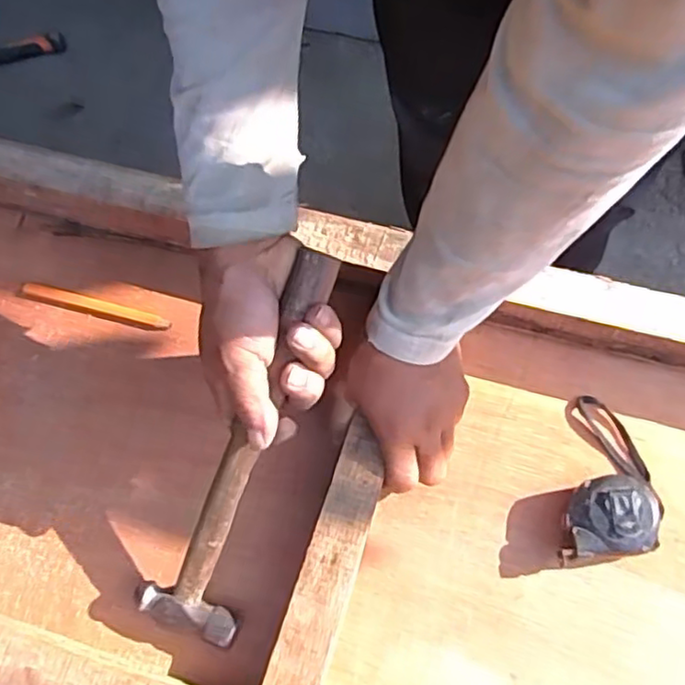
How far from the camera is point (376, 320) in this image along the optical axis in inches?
18.33

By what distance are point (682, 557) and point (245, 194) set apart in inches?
16.46

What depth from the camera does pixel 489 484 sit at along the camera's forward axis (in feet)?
1.721

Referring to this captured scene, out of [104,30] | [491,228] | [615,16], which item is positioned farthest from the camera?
[104,30]

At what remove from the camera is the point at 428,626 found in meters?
0.485

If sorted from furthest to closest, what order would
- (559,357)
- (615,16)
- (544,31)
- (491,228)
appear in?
(559,357) > (491,228) > (544,31) > (615,16)

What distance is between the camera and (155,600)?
0.470m

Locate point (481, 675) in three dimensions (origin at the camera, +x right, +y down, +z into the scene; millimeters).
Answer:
(100, 240, 471)

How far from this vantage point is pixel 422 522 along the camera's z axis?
20.29 inches

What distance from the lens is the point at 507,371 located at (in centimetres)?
56.5

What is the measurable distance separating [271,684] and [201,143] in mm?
344

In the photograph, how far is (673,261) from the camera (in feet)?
3.503

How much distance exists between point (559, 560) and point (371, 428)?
174mm

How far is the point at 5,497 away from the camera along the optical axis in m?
0.533

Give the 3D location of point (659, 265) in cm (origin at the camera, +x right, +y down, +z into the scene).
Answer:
(52.1, -12.7, 107.1)

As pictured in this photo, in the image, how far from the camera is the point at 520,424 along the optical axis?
0.543 meters

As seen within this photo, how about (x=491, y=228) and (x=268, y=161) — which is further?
(x=268, y=161)

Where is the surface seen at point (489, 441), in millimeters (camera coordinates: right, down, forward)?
(121, 82, 539)

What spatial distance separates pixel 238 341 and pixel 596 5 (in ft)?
0.816

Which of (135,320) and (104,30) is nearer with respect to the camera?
(135,320)

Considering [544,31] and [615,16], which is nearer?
[615,16]

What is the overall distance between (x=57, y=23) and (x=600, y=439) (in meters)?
1.354

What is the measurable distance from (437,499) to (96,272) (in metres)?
0.376
